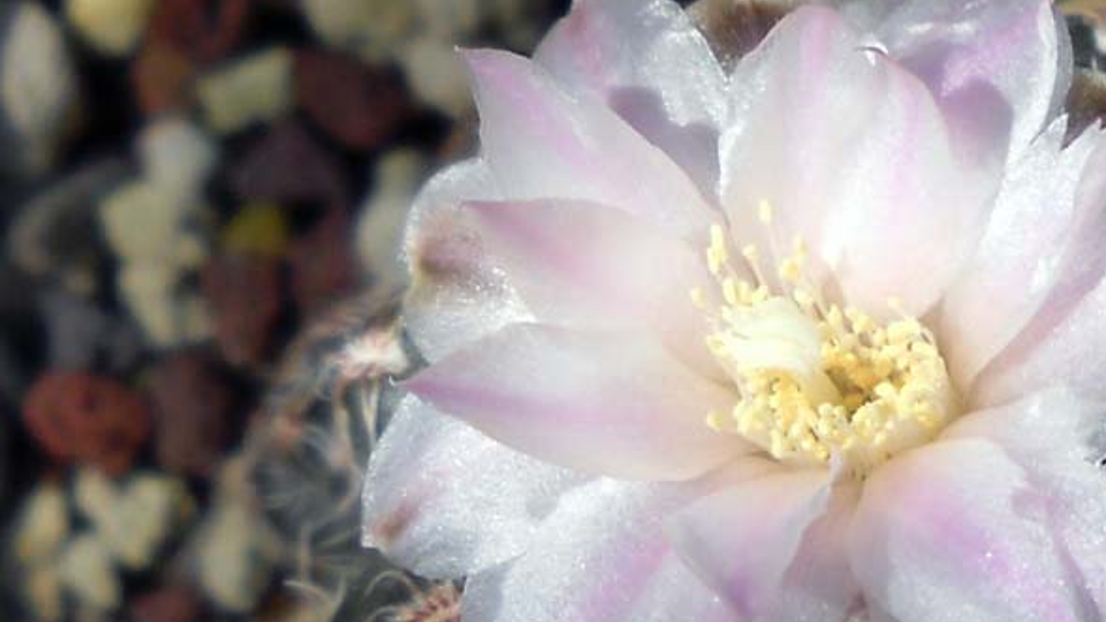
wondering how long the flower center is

roughly 0.013 metres

